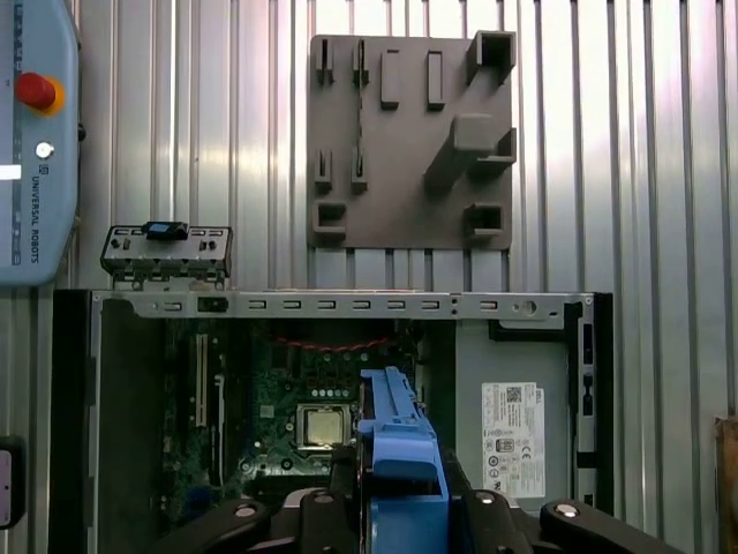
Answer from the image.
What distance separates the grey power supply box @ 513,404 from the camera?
Approximately 307 millimetres.
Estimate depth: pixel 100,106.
Depth: 457 millimetres.
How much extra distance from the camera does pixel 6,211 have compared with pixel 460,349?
Something like 110 millimetres.
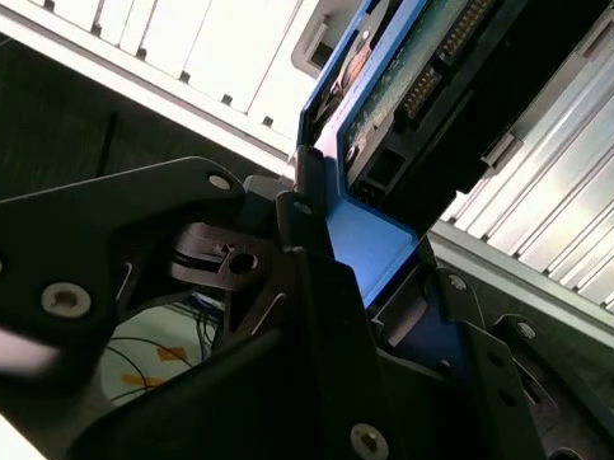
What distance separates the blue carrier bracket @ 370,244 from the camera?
Approximately 133 millimetres.
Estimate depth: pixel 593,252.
Depth: 492 millimetres.
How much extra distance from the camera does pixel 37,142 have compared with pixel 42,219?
Something like 1288 millimetres.
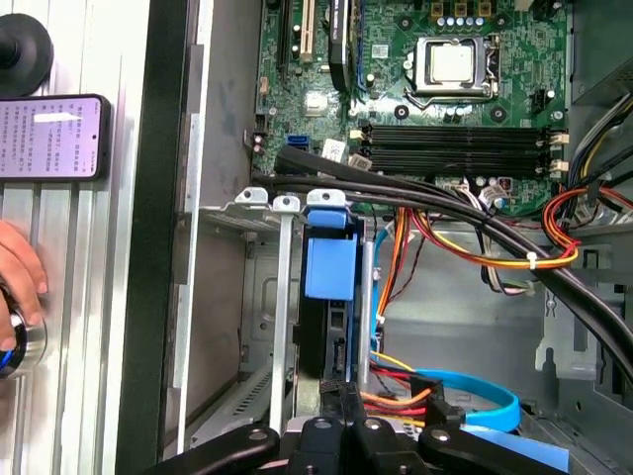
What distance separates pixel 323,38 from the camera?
Approximately 323 millimetres.
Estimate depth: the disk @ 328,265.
Depth: 173 millimetres.
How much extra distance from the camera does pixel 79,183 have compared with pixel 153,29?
Something like 191 millimetres.
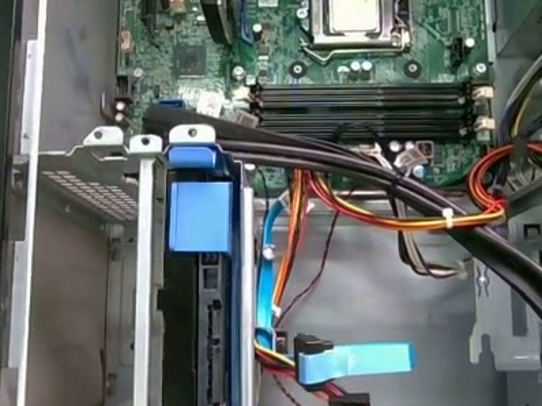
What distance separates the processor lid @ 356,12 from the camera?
Approximately 364 millimetres.
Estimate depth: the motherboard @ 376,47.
Depth: 360 millimetres.
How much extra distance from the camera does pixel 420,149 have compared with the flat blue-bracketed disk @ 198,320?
Something like 146 millimetres.
